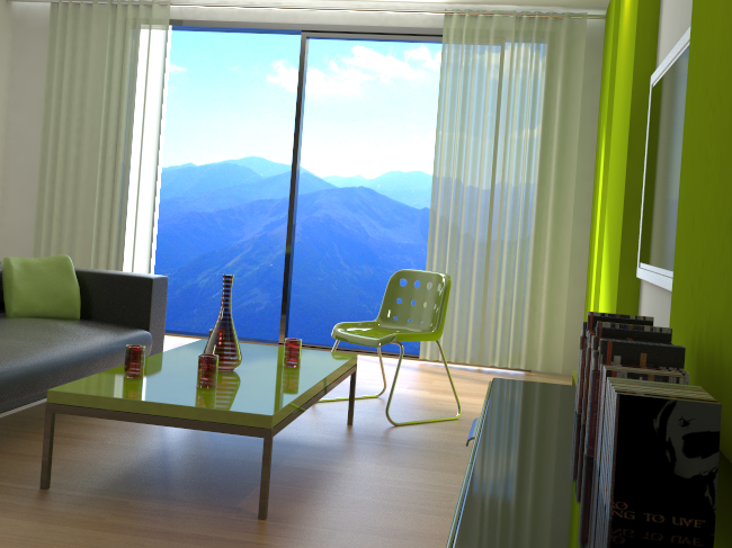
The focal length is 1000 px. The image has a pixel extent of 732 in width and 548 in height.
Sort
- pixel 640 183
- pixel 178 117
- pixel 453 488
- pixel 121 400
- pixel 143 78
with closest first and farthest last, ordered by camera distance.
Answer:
1. pixel 121 400
2. pixel 453 488
3. pixel 640 183
4. pixel 143 78
5. pixel 178 117

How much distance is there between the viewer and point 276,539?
10.4ft

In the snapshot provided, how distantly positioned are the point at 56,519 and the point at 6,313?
2.24m

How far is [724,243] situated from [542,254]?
16.3ft

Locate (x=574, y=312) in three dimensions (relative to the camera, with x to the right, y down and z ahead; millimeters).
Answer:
(1506, 272, 7311)

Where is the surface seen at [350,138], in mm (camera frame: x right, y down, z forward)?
(-210, -1870, 13731)

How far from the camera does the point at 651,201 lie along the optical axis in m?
4.30

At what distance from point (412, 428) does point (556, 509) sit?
135 inches

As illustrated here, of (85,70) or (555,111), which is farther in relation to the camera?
(85,70)

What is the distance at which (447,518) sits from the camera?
3543 mm

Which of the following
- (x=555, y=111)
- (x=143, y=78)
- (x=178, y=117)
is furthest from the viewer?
(x=178, y=117)

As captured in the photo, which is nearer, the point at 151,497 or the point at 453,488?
the point at 151,497

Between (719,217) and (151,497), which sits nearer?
(719,217)

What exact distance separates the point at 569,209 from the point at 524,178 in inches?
15.2

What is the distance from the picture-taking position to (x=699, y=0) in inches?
112

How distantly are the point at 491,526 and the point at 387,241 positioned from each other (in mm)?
12286

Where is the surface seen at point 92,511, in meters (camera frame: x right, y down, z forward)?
(-0.89, 0.77, 3.28)

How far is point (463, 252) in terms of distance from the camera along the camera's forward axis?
7.28 m

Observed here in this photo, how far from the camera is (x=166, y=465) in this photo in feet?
12.9

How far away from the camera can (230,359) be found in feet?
13.5

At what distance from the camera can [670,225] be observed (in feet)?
12.1

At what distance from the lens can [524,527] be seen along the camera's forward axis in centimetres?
150

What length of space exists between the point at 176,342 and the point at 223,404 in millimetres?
4089
